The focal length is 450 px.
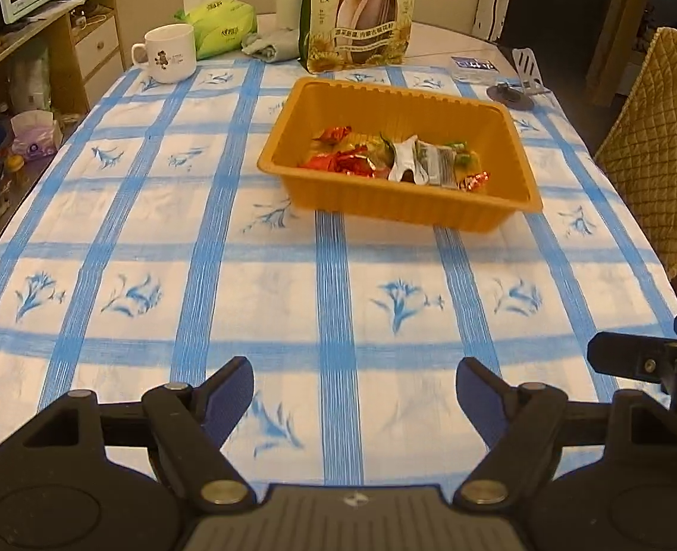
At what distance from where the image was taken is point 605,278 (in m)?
0.421

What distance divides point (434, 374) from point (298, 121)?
32.4 cm

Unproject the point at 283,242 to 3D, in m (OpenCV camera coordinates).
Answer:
(-0.054, -0.032, 0.428)

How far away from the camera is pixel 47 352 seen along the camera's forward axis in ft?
1.077

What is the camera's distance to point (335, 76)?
2.227 feet

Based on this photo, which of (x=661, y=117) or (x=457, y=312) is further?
(x=661, y=117)

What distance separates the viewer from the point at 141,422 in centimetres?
8.6

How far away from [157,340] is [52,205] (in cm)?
25.6

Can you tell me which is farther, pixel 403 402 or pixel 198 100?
pixel 198 100

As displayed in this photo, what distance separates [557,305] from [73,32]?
1375mm

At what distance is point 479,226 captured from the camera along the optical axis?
0.439 metres

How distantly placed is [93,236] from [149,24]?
1248 mm

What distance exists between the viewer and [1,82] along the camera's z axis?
3.334 ft

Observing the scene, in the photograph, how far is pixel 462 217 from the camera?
43.1cm

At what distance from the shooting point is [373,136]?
0.555m

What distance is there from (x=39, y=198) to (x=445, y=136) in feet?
1.735

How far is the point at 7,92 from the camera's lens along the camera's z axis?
103.4cm

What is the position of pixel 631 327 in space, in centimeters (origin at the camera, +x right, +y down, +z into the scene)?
(29.8, 5.6, 38.0)

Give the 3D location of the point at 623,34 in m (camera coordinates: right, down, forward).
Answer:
(1.801, -1.512, 2.070)

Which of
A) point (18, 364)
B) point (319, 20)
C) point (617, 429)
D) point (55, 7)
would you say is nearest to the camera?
point (617, 429)

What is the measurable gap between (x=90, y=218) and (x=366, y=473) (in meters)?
0.385

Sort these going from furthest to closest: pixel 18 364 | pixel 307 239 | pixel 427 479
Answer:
pixel 307 239
pixel 18 364
pixel 427 479

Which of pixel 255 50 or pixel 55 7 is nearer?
pixel 255 50
